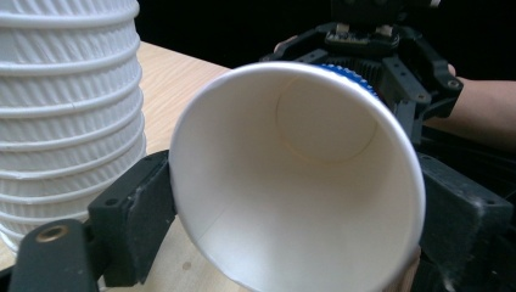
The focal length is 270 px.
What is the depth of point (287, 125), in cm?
13.3
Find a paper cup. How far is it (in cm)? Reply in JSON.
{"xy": [298, 186], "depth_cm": 12.2}
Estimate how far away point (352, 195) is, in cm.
10.2
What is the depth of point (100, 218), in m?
0.063
